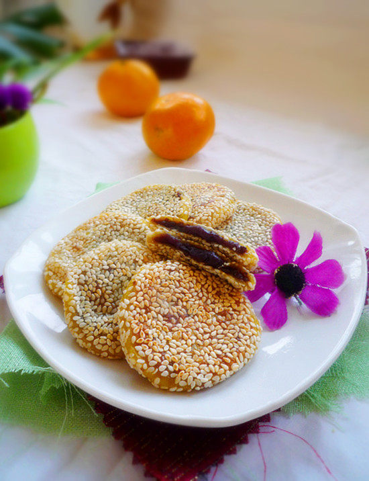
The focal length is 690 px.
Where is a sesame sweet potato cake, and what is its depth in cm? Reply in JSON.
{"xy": [185, 326], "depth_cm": 35.3}
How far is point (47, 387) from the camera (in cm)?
35.2
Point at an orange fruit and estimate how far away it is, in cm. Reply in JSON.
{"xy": [178, 125], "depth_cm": 53.1}
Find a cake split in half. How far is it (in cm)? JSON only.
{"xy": [204, 249], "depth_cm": 37.3}
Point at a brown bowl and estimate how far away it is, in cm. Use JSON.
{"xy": [158, 56], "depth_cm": 72.6}
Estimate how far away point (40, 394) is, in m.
0.36
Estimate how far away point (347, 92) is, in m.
0.68
